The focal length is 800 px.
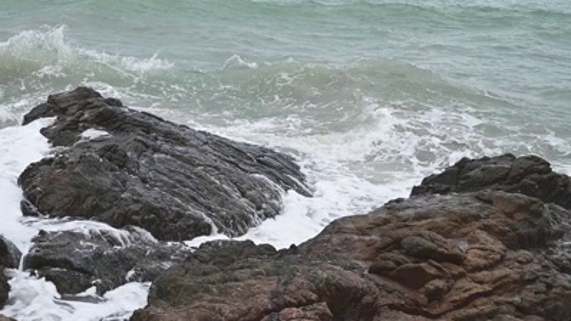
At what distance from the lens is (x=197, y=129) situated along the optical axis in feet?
44.2

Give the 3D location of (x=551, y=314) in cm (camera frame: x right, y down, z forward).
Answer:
(263, 153, 809)

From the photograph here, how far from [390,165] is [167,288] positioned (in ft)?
23.0

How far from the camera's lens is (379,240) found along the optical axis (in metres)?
8.50

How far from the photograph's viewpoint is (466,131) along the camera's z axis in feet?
50.6

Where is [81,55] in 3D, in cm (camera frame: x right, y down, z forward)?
(-474, -245, 1834)

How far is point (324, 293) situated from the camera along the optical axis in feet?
22.7

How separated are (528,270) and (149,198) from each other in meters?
4.39

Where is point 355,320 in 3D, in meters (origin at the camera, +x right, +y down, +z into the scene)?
(0.61, 1.42, 7.12)

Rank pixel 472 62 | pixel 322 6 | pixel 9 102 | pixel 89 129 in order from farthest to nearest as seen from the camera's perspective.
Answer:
pixel 322 6 → pixel 472 62 → pixel 9 102 → pixel 89 129

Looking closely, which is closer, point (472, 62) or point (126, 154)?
point (126, 154)

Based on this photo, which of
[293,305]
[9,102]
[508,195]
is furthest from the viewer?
[9,102]

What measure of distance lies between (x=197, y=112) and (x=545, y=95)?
26.4 ft

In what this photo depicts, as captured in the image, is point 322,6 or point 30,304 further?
point 322,6

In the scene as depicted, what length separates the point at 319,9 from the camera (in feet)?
86.9

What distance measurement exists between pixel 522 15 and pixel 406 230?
69.7 feet

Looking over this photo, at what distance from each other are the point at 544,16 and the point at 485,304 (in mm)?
22286

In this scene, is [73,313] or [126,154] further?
[126,154]

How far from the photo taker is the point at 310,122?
610 inches

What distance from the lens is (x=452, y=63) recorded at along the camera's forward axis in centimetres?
2061

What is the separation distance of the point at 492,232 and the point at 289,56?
11.9 m

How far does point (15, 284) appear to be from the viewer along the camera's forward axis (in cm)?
787

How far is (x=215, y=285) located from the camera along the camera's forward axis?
22.8ft
